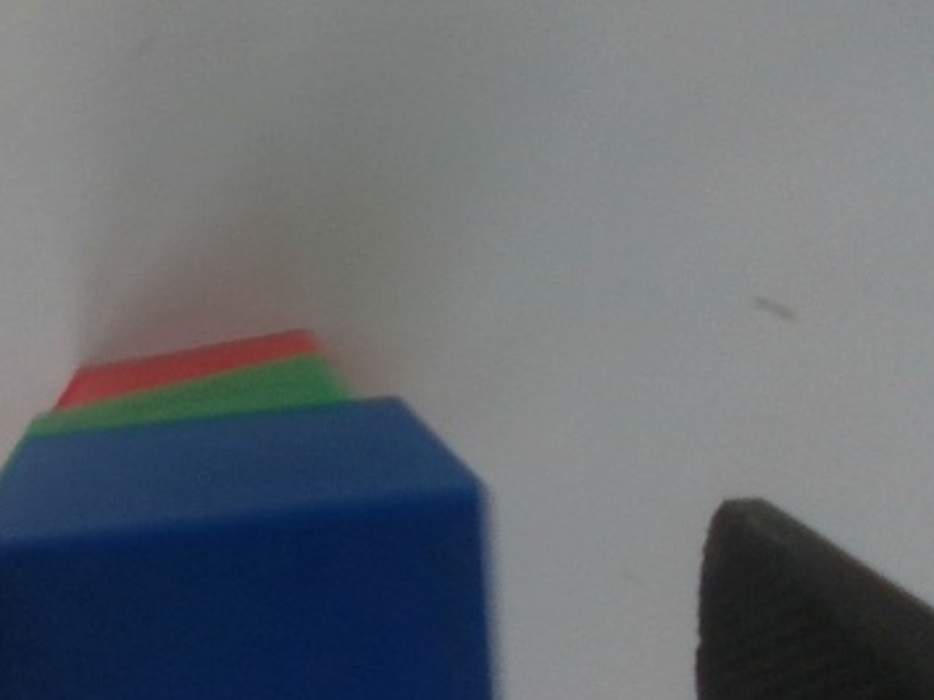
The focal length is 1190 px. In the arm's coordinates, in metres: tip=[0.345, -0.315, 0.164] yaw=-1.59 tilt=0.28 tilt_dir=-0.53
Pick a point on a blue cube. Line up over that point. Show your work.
Blue cube: at (232, 598)
Going straight down, the gripper lands at: (325, 585)
Error right in the image ~ -0.010 m
Error up in the image ~ 0.000 m
Image right, in the arm's axes = (cos(yaw), sin(yaw)) = (cos(-1.59), sin(-1.59)) = (-0.019, -1.000)
Image up, in the arm's axes = (-sin(yaw), cos(yaw)) = (1.000, -0.019)
Move = error right * image right + error up * image up = -0.010 * (-0.019, -1.000) + 0.000 * (1.000, -0.019) = (0.000, 0.010) m
New position = tip + move = (0.345, -0.315) + (0.000, 0.010) = (0.345, -0.305) m
Length of the move = sqrt(0.000**2 + 0.010**2) = 0.010 m
Lined up before moving (within 0.02 m)? 0.010 < 0.02, so yes
